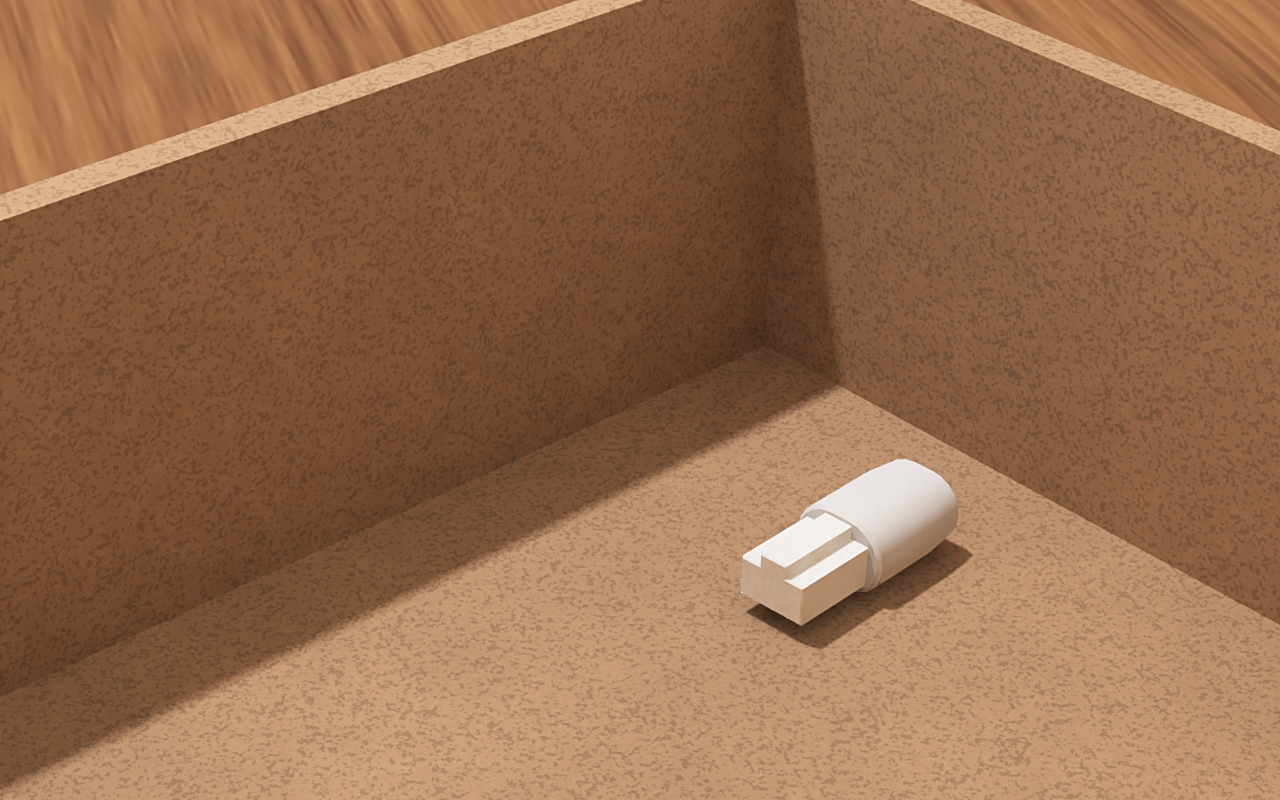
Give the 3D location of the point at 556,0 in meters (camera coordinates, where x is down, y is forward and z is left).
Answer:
(-0.087, 0.612, 0.018)

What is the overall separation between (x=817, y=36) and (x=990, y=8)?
180 mm

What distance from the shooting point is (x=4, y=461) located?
373 millimetres

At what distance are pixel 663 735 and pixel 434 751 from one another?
0.104 ft

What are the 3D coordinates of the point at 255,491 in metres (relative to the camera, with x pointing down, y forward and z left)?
(0.013, 0.408, 0.056)

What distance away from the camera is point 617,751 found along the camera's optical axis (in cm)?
38.4

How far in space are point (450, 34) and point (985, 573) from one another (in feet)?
0.72

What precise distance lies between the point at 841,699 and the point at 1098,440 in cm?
6.4

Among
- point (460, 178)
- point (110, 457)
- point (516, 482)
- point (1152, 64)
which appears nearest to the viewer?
point (110, 457)

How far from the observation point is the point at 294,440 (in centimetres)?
41.0

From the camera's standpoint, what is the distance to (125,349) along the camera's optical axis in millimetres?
380

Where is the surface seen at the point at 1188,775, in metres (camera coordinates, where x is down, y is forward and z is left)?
(0.051, 0.383, -0.075)

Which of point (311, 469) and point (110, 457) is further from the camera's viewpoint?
point (311, 469)

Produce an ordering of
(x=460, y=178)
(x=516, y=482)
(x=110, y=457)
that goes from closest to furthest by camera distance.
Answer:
(x=110, y=457) < (x=460, y=178) < (x=516, y=482)

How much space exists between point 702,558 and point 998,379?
0.06 meters

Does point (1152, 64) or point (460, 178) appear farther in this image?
point (1152, 64)

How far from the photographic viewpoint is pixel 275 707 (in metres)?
0.39

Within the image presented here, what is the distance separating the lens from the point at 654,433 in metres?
0.45

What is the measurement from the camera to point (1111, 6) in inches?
24.32

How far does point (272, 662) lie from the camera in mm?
398

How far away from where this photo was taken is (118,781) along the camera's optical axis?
0.38 metres

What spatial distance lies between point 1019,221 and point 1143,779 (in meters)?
0.09
